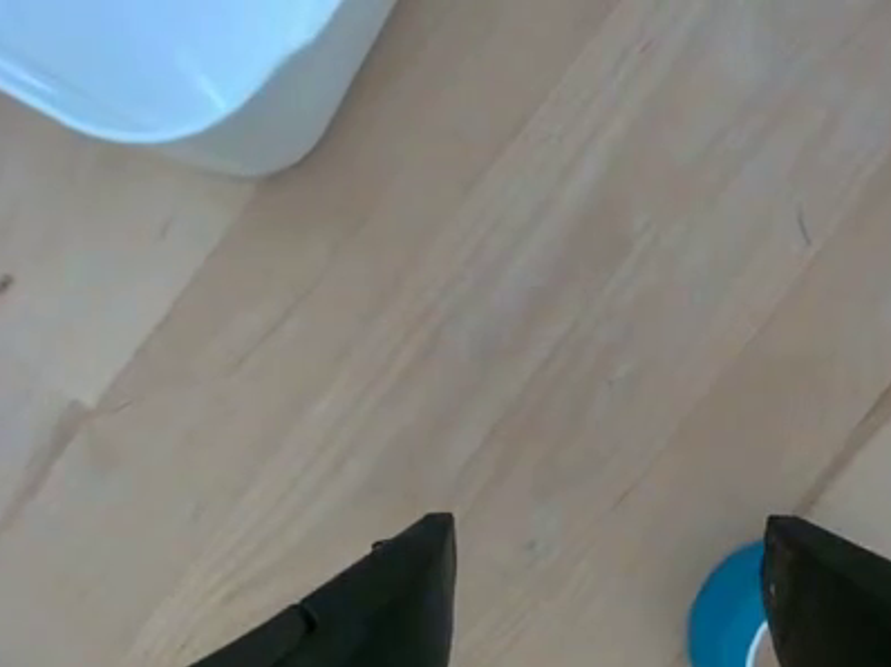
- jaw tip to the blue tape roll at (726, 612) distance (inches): 5
